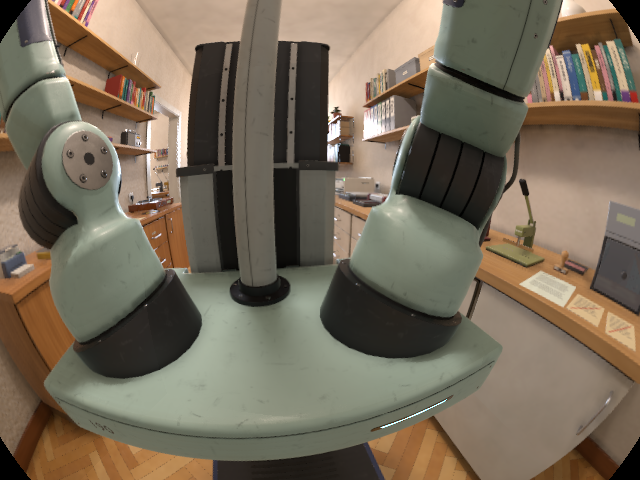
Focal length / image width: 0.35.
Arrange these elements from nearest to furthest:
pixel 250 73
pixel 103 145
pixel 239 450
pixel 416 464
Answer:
pixel 239 450, pixel 103 145, pixel 250 73, pixel 416 464

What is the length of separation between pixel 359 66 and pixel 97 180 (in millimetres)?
3358

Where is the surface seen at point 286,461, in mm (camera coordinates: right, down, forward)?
(-98, 647, 430)

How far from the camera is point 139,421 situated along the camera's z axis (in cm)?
9.5

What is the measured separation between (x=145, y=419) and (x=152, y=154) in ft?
21.67

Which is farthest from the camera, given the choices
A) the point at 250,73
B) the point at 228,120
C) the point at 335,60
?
the point at 335,60

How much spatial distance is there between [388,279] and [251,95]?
0.820 ft

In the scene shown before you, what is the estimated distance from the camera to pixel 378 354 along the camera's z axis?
19.2 centimetres

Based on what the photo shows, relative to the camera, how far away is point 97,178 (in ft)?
0.45

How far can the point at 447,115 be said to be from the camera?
160 mm

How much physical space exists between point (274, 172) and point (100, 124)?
1.97 meters

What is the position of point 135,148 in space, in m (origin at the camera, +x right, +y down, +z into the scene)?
(-1.567, -0.777, 1.362)

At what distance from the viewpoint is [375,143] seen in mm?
2362

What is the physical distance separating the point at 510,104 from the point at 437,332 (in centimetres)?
21.0

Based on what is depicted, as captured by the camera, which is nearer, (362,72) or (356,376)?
(356,376)

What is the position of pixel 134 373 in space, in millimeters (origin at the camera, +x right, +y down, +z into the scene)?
(-169, 122, 131)

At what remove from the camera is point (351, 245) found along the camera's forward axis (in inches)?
64.05

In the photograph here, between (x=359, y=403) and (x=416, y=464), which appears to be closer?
(x=359, y=403)

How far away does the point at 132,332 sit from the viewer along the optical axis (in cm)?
13.7

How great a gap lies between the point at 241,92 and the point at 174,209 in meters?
1.99

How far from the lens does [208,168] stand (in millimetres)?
322

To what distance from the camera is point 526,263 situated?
0.51 meters

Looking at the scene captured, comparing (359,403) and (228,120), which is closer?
(359,403)
